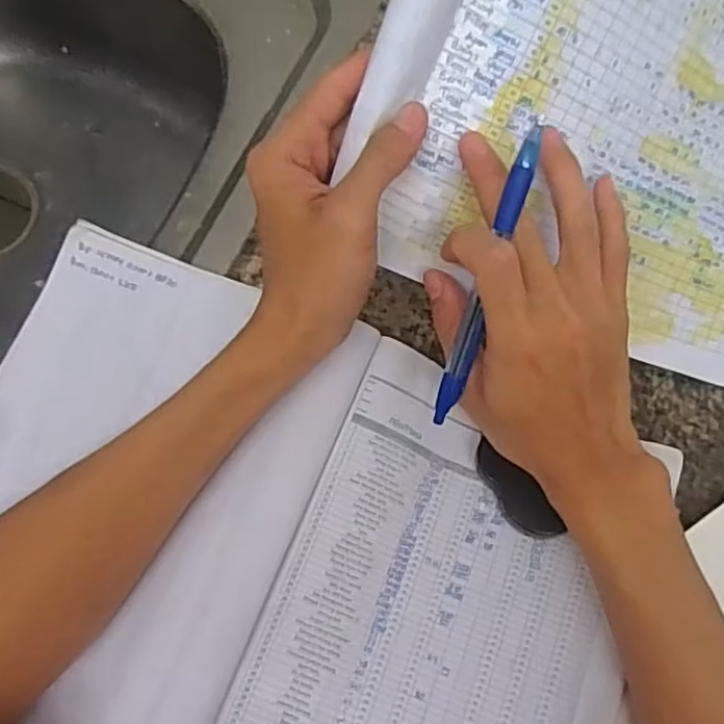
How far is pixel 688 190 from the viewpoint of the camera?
14.69 inches

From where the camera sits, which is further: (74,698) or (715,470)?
(715,470)

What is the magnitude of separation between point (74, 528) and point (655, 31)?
0.36m

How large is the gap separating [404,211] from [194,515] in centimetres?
18.9

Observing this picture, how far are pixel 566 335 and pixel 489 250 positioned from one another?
0.179 feet

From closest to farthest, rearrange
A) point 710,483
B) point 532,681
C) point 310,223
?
point 310,223
point 532,681
point 710,483

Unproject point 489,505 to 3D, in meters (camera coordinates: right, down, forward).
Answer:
(0.075, 0.085, 0.375)

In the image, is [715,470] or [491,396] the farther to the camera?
[715,470]

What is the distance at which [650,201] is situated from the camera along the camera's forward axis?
1.204 feet

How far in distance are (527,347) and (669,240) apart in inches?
5.92

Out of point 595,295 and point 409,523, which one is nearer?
point 595,295

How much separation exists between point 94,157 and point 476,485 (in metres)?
0.49

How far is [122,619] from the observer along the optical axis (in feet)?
1.07

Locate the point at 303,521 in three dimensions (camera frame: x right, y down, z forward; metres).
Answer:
(-0.031, 0.088, 0.349)

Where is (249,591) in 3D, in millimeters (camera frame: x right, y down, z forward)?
(-58, 120, 333)

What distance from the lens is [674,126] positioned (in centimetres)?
35.2

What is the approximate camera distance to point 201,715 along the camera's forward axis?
31.2cm

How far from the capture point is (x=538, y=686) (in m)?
0.34

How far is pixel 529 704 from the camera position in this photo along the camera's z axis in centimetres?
33.2

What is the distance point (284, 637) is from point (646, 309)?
28.2cm

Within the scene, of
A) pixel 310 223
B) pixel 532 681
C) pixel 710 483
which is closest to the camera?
pixel 310 223

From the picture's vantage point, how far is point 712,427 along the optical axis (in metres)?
0.40

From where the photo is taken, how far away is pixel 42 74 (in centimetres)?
64.6
